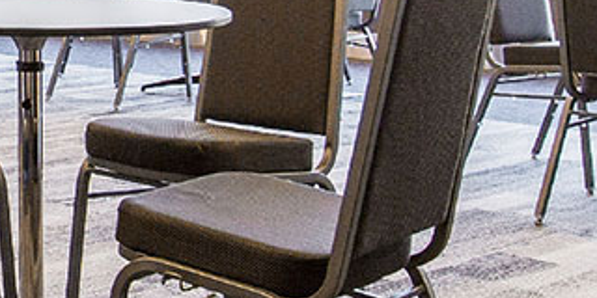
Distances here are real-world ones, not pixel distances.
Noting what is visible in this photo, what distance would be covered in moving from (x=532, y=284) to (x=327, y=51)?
877 mm

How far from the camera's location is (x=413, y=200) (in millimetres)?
2141

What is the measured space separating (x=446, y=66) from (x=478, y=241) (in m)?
2.06

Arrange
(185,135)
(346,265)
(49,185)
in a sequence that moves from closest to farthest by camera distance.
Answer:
(346,265) → (185,135) → (49,185)

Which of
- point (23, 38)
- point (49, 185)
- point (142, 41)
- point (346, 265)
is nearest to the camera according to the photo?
point (346, 265)

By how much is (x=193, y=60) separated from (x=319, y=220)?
6.34m

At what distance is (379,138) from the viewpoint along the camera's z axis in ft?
6.57

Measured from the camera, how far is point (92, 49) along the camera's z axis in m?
9.03

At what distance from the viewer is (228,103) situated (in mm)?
3271

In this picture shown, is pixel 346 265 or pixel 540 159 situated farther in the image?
pixel 540 159

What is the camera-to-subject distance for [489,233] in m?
4.21

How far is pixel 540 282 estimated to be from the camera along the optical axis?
367 cm

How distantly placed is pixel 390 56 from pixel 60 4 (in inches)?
42.2

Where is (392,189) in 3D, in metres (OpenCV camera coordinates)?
(0.13, 0.05, 2.07)

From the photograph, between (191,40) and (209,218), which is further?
(191,40)

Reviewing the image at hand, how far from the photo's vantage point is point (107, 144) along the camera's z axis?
304 cm

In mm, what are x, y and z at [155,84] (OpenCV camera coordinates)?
(-639, -288, 6909)

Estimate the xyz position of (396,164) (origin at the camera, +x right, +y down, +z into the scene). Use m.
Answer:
(0.13, 0.02, 2.05)

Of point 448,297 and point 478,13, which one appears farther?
point 448,297

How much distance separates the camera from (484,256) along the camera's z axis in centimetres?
394

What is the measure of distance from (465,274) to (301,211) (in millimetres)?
1473

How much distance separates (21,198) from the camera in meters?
2.72

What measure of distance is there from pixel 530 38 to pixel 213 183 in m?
2.91
